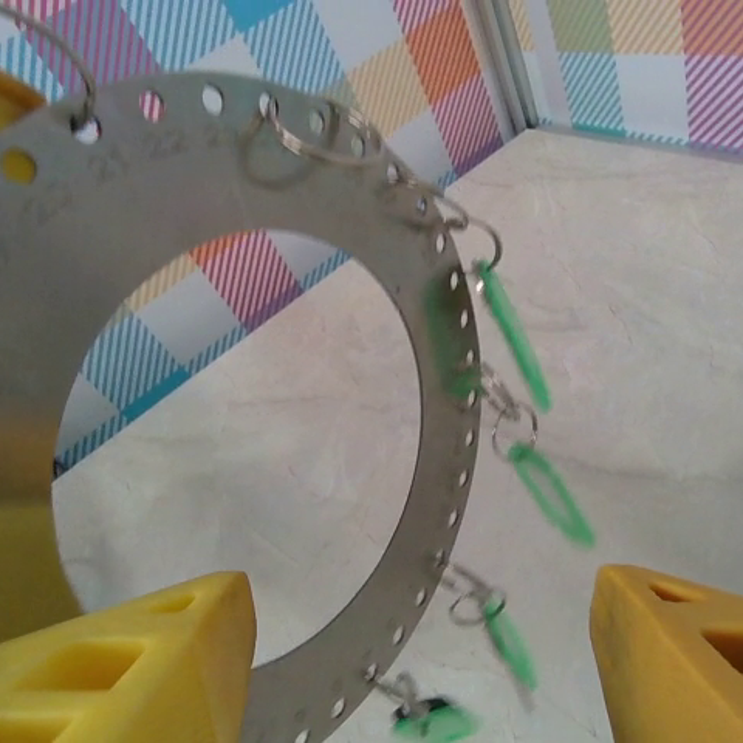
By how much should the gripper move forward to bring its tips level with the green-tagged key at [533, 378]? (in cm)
35.8 centimeters
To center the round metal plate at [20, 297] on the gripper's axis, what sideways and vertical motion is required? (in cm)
6.1 centimeters to the left / 4.2 centimeters up
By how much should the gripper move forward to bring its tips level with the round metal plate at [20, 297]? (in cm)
1.9 centimeters
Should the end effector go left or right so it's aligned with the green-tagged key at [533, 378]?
right
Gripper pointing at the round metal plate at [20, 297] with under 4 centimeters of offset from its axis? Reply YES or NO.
NO
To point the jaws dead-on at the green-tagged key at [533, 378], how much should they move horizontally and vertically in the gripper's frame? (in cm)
9.2 centimeters to the right / 14.1 centimeters down
